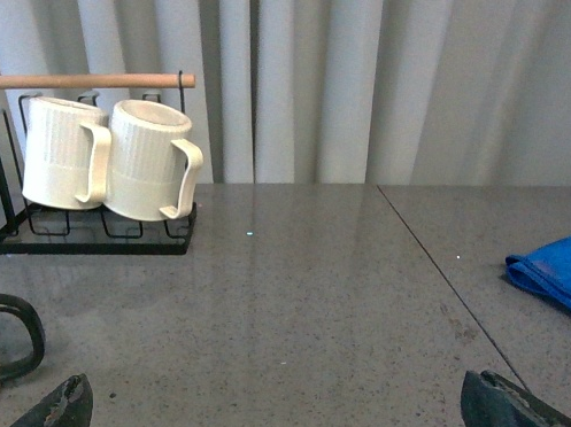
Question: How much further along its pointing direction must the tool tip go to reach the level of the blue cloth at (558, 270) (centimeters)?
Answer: Roughly 29.4 cm

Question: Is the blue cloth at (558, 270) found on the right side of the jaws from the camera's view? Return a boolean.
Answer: True

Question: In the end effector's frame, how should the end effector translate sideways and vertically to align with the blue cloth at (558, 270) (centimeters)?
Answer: Right by 30.0 cm and down by 13.2 cm

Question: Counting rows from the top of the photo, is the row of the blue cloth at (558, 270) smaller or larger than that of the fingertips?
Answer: Smaller

